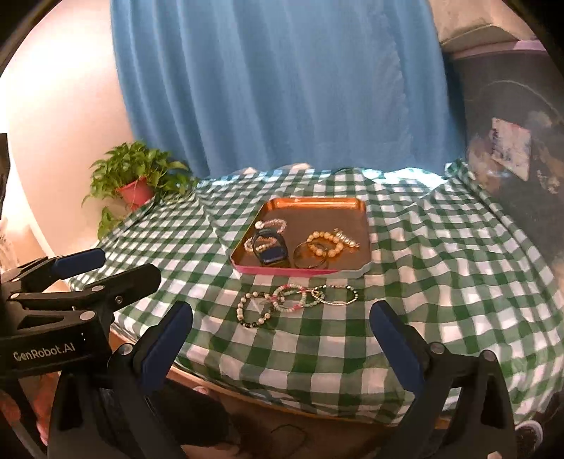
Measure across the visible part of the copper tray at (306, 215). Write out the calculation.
Physical size ≈ 25.9 cm
Edges: (243, 236), (369, 237)
Apparent size = √((369 - 243)² + (237 - 236)²) = 126 px
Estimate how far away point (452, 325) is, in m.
0.210
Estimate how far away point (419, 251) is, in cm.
33.1
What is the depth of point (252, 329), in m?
0.282
